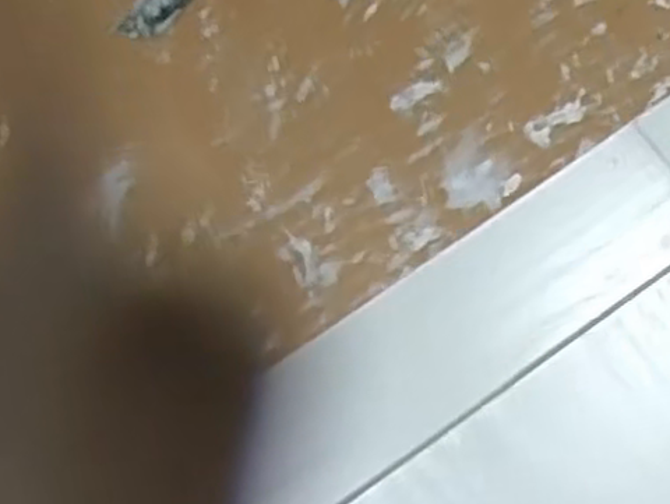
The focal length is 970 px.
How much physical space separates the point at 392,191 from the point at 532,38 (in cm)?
8.3

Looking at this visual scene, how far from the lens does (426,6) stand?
0.385 metres

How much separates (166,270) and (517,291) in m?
0.143

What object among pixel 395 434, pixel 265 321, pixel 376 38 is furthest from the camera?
pixel 376 38

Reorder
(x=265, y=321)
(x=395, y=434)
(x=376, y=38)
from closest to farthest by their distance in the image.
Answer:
(x=395, y=434), (x=265, y=321), (x=376, y=38)

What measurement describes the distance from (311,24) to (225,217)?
8.6 centimetres

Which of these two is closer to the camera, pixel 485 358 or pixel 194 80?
pixel 485 358

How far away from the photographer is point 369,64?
0.380 metres

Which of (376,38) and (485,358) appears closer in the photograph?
(485,358)

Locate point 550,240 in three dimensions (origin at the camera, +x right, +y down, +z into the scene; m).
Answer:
(0.061, -0.003, 0.270)

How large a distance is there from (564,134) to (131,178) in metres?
0.162

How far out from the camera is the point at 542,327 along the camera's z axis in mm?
266

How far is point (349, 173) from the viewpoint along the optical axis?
0.365 meters

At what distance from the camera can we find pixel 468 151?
0.362 meters

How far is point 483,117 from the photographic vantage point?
36.6 centimetres

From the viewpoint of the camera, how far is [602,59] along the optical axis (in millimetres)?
368

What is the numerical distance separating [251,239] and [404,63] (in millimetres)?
90

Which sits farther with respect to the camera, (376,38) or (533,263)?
(376,38)

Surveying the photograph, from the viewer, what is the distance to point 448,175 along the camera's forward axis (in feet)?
1.179

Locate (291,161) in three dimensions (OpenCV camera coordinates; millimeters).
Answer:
(-16, -34, 371)

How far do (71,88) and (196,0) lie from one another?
0.194 feet

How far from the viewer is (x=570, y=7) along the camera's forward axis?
377 mm

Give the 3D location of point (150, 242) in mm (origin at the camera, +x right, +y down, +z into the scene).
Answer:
(-66, -3, 363)
